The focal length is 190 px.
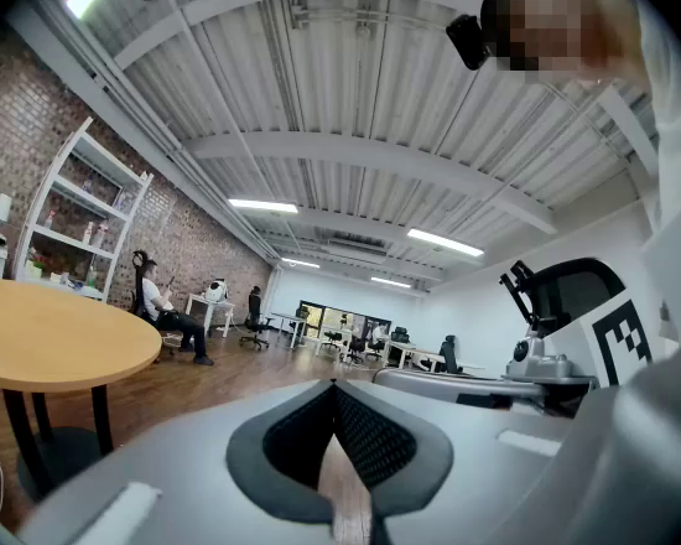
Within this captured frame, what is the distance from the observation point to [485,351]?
2.69 metres

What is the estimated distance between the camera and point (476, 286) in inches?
135.56

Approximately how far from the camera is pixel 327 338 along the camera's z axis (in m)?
5.72

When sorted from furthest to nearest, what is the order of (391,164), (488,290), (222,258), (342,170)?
1. (222,258)
2. (488,290)
3. (342,170)
4. (391,164)

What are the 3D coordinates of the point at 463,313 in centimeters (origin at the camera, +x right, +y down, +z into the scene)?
(270.8, 86.7, 365.4)

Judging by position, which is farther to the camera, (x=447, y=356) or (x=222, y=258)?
(x=222, y=258)

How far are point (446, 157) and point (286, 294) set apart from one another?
4.94 metres

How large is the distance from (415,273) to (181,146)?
540.0 cm

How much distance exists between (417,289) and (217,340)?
206.82 inches

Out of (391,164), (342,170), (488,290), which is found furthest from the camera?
(488,290)

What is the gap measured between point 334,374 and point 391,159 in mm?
3321

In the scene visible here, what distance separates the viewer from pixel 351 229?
3443 mm

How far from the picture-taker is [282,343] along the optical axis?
456.4 centimetres

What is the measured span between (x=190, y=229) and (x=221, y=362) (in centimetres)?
238.2

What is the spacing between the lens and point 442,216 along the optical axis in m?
2.75

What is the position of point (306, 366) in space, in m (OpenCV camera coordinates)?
(-0.622, 1.735, 3.178)

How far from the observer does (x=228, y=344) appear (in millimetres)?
3022

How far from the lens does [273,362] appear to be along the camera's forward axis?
112.15 inches

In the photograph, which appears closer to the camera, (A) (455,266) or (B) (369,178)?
(B) (369,178)

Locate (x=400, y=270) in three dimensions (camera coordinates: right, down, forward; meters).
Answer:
(1.613, -0.061, 4.934)

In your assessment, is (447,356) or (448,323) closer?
(447,356)

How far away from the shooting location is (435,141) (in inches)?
64.98

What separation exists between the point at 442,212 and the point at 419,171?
3.725 feet
